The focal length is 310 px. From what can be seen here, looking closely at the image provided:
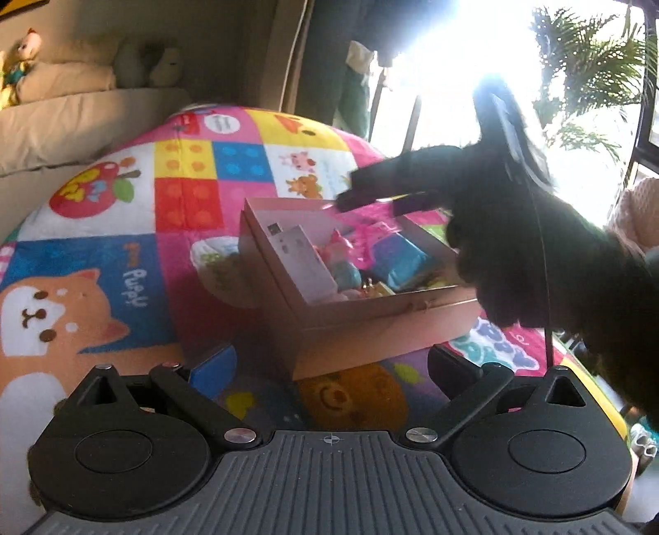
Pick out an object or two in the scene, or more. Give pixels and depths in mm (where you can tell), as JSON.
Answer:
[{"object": "bright patchwork play mat", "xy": [185, 197], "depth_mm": 390}, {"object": "open cardboard box", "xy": [370, 321], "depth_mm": 211}, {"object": "palm", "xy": [584, 82]}, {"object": "beige sofa", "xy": [61, 123]}, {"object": "white packet", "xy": [304, 259], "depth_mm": 259}, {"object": "blue pouch", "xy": [399, 259], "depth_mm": 316}]

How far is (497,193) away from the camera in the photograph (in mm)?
147

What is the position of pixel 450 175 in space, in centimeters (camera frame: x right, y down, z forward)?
(7.1, -5.7, 16.7)

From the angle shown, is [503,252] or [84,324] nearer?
[503,252]

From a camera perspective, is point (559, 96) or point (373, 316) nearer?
point (373, 316)

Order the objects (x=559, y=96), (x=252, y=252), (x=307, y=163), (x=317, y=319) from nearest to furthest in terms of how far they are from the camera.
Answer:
(x=317, y=319) < (x=252, y=252) < (x=307, y=163) < (x=559, y=96)

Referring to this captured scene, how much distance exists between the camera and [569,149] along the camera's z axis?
1.39 metres

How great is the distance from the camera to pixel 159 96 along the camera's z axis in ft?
2.93

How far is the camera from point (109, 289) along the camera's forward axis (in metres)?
0.24

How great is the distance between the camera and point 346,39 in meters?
0.99

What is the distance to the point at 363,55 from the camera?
1.33 metres

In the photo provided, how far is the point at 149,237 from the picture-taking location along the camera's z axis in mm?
333

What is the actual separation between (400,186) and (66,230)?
1.229ft

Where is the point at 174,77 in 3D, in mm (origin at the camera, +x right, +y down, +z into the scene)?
(-618, -772, 928)

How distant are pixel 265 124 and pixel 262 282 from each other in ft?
1.46

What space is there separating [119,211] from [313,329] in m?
0.31

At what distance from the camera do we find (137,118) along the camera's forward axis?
2.838ft

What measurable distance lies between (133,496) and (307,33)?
1.05m
